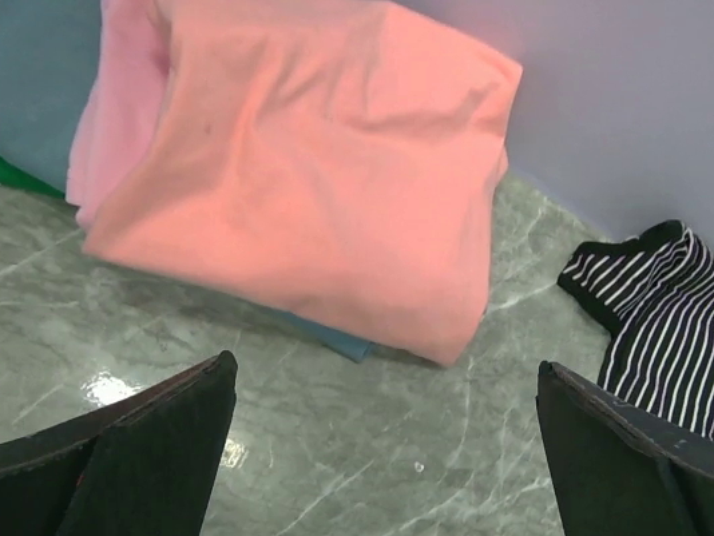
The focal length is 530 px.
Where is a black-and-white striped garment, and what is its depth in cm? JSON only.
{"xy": [709, 345], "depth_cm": 45.8}
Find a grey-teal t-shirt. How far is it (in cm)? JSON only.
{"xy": [27, 78], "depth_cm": 29.2}
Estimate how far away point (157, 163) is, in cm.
26.0
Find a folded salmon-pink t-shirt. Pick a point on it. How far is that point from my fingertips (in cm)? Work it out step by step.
Where the fingertips would meet: at (385, 370), depth ~ 14.9 cm
Folded salmon-pink t-shirt: at (314, 158), depth ~ 30.2 cm
Forward = object depth - fingertip depth = 30.2 - 14.9 = 15.3 cm
Right of the fingertips ~ -4.7 cm
Down from the fingertips ~ -10.4 cm
Distance = sqrt(forward**2 + right**2 + down**2) = sqrt(15.3**2 + (-4.7)**2 + (-10.4)**2) = 19.1 cm
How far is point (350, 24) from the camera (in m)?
0.33
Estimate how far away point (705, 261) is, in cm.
43.7
